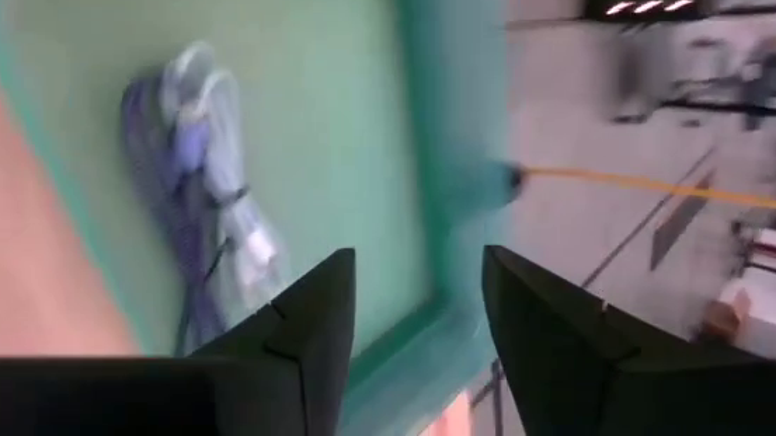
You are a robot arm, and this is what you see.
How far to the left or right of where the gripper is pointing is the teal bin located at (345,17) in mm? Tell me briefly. Around 25 mm to the left.
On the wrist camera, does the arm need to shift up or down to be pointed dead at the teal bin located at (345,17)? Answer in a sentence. Nudge it up.
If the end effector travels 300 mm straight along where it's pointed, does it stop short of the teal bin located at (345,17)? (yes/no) No
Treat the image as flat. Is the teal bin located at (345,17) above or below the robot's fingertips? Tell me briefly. In the image, the teal bin located at (345,17) is above the robot's fingertips.
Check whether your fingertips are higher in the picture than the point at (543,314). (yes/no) Yes.
